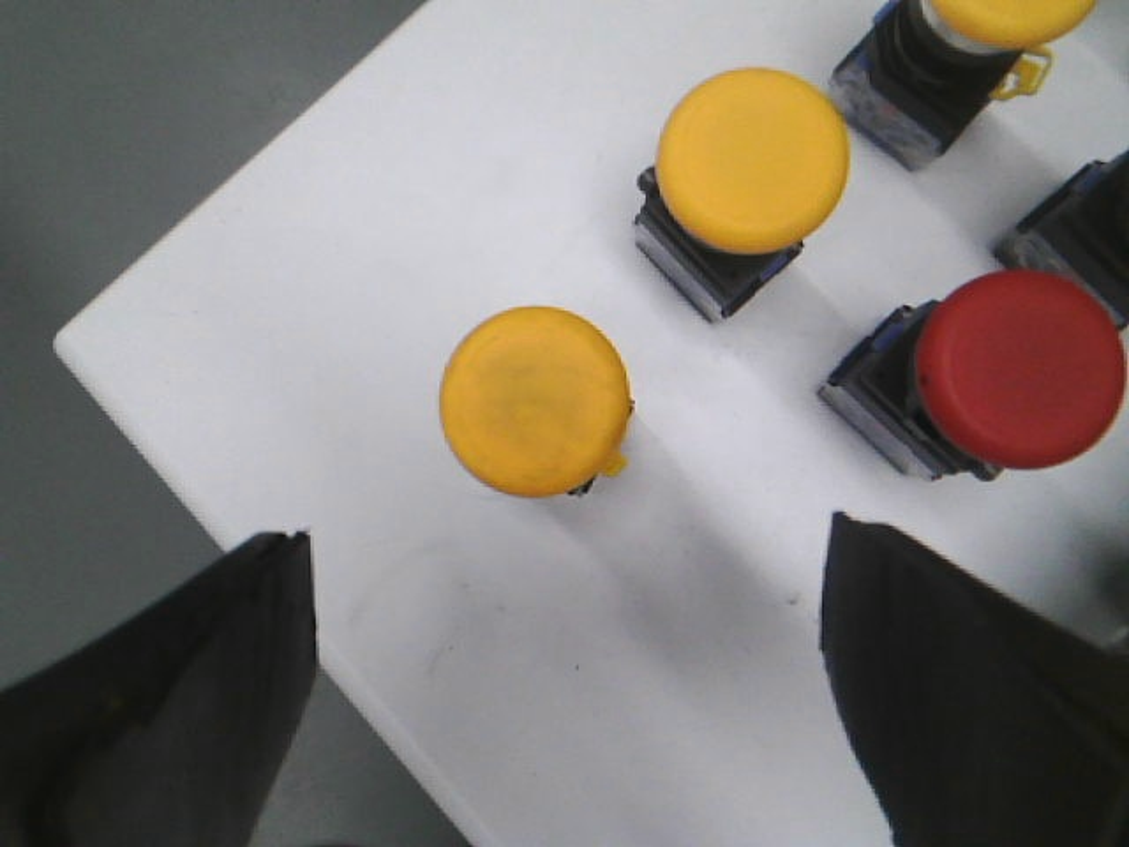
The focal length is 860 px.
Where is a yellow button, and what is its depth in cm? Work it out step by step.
Position in the image: (754, 154)
Endpoints: (657, 161), (847, 161)
Apparent size = 847 − 657 = 190 px
True size ≈ 3.7 cm
Depth = focal length × true size ÷ apparent size = 860 × 3.7 ÷ 190 = 16.7 cm
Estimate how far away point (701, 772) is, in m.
0.230
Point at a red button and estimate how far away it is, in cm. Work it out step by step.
Position in the image: (1020, 353)
Endpoints: (1020, 270), (1020, 466)
Apparent size = 466 − 270 = 196 px
True size ≈ 3.8 cm
Depth = focal length × true size ÷ apparent size = 860 × 3.8 ÷ 196 = 16.7 cm
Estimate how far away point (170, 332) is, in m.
0.253
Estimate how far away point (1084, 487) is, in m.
0.234
